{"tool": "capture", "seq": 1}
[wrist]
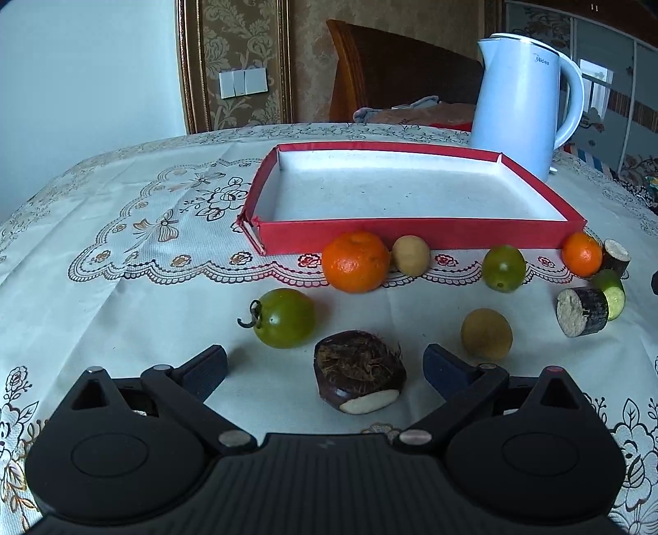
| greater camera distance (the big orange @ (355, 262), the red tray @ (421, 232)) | the red tray |
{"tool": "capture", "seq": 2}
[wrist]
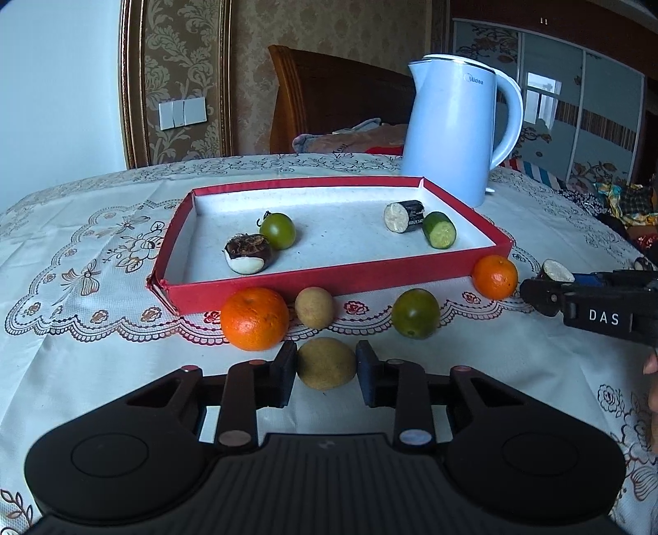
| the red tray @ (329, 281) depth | 227mm |
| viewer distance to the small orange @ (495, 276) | 235mm |
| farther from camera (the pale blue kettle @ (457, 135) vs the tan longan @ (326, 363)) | the pale blue kettle |
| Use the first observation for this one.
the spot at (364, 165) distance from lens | 373mm |
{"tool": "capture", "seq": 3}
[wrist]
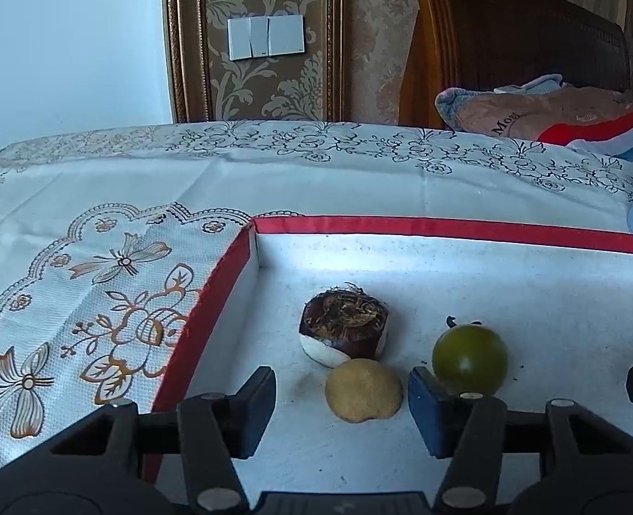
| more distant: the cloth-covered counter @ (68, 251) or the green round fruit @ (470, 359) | the cloth-covered counter |
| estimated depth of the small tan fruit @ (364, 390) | 156mm |
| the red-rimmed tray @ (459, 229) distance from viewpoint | 239mm |
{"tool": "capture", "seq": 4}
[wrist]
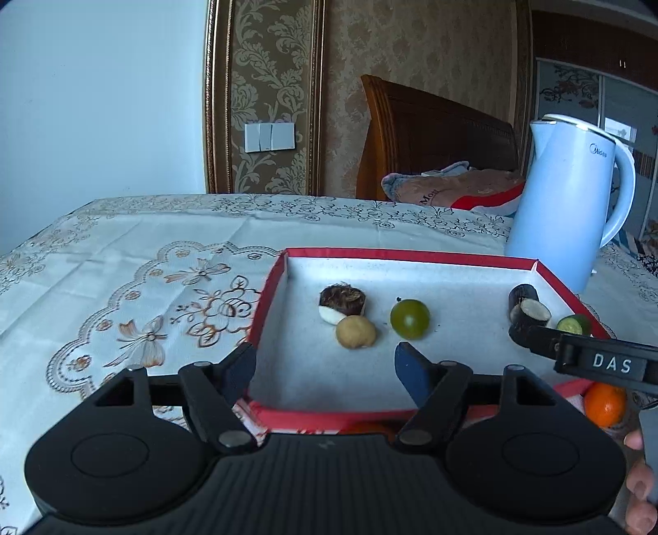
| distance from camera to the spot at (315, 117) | 962mm |
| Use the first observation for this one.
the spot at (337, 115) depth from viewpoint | 1182mm |
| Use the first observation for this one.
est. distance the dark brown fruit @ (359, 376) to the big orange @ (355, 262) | 79mm |
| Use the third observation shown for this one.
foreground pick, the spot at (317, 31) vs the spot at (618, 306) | the spot at (618, 306) |
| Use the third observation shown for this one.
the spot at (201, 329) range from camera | 181mm |
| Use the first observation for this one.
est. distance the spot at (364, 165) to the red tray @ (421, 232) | 184mm |
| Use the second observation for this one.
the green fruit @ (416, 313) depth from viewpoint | 195mm |
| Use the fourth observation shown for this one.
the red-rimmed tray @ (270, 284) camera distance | 263mm |
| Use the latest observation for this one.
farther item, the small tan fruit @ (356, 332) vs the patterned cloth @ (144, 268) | the patterned cloth |
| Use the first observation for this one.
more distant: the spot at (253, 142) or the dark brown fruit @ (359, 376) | the spot at (253, 142) |
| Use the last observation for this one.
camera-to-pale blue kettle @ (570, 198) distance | 297mm |
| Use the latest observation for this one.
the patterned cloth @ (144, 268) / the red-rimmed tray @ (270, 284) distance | 195mm |
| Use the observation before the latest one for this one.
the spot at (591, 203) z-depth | 344mm |
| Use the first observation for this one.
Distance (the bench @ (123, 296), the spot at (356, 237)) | 176mm |
